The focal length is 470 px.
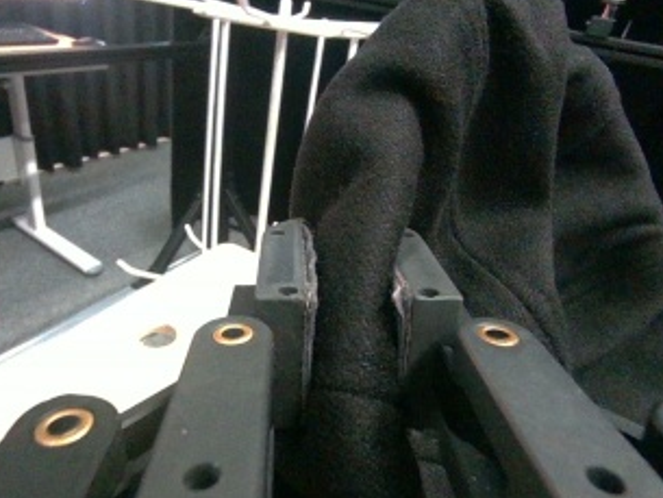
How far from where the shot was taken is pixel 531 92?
15.2 cm

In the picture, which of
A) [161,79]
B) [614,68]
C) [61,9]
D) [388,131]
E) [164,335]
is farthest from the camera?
[161,79]

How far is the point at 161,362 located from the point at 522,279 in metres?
0.490

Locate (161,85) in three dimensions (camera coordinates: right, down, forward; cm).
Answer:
(-94.0, -90.3, 253.0)

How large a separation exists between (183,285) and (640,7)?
1.107 meters

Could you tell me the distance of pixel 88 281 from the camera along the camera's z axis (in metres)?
1.564

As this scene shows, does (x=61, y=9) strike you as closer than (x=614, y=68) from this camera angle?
No

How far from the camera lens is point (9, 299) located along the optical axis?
1.419 metres

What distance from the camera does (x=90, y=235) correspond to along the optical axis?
180.3 cm

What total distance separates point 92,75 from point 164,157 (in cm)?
57.3

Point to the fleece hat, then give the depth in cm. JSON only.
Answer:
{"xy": [472, 181], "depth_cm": 17.0}

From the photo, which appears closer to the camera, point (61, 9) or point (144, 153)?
point (61, 9)

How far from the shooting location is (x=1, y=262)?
156.6 cm

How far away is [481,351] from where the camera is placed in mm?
71

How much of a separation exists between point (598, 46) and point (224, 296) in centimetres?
93.5

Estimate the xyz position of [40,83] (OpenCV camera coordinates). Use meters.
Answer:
(-1.275, -0.724, 1.950)

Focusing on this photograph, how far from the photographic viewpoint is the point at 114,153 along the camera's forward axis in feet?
8.051

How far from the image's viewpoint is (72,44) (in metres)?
1.212
